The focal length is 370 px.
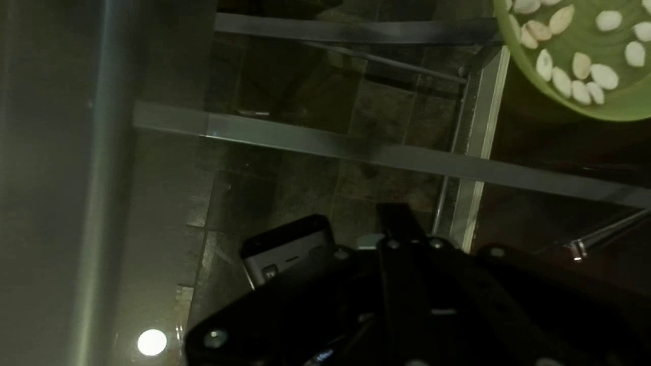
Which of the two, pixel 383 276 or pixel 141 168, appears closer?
pixel 383 276

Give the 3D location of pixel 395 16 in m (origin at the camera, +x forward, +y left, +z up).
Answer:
(0.236, -0.043, 0.106)

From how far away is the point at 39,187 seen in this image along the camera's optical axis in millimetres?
199

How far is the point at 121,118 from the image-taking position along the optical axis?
0.674 feet

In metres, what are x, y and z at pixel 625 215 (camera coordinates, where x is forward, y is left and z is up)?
(0.277, -0.221, -0.023)

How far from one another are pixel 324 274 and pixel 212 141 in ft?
0.510

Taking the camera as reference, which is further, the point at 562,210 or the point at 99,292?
the point at 562,210

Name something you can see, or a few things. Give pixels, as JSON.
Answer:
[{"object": "remote", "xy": [287, 243]}]

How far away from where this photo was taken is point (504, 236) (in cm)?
26.0

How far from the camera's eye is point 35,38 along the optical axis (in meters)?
0.187

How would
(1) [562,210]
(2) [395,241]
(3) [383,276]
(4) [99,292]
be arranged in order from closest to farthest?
1. (3) [383,276]
2. (2) [395,241]
3. (4) [99,292]
4. (1) [562,210]

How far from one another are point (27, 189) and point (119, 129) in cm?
5.5

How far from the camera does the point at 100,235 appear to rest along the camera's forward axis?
0.708 ft

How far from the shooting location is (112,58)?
0.198 meters

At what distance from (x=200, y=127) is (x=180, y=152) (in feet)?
0.062

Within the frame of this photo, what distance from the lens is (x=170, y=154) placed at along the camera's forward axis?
0.700 ft

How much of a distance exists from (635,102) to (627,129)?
33 mm

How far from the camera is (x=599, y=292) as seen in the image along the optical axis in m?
0.101
